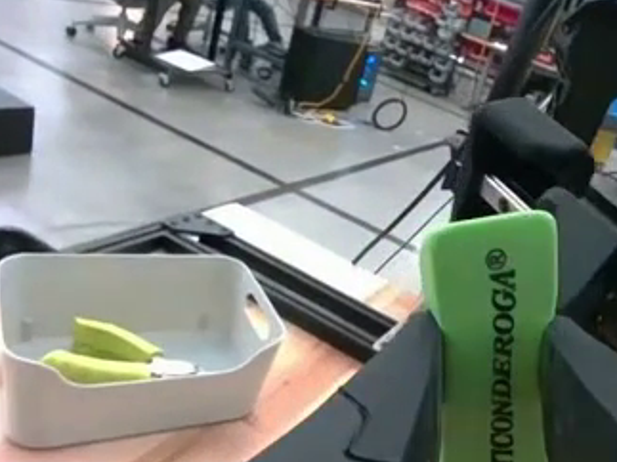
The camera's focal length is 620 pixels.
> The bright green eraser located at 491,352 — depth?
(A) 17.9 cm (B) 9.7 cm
B
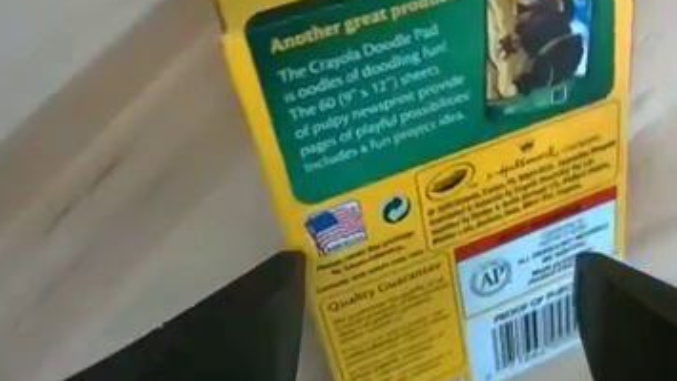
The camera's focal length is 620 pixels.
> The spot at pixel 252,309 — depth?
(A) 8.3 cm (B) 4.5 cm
A
